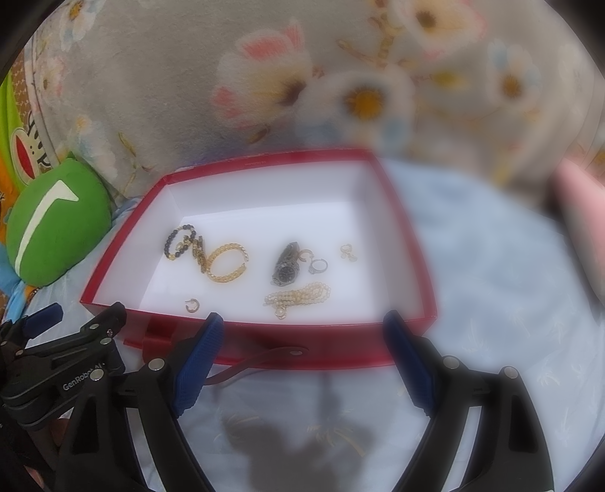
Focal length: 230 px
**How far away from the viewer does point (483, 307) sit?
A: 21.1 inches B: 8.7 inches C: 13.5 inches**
B: 8.7 inches

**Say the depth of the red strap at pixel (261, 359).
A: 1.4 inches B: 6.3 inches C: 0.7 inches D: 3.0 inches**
B: 6.3 inches

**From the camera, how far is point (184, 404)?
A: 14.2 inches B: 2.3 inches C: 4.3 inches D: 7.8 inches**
B: 2.3 inches

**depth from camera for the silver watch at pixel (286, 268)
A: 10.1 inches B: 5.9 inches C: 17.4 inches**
A: 10.1 inches

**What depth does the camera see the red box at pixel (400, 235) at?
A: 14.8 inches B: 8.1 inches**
B: 8.1 inches

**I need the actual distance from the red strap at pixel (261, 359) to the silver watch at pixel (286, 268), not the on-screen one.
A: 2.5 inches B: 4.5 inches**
B: 4.5 inches

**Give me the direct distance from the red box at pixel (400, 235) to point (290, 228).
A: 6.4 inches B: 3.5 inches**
A: 6.4 inches

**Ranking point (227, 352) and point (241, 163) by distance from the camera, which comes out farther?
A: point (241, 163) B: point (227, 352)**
A: point (241, 163)

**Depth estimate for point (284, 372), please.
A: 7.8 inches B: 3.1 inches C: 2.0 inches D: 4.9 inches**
A: 7.8 inches

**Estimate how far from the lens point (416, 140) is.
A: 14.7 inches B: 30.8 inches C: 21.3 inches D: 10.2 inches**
A: 14.7 inches

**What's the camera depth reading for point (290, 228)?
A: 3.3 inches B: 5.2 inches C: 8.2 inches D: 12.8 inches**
D: 12.8 inches

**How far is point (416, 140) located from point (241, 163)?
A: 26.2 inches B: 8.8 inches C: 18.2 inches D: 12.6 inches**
D: 12.6 inches

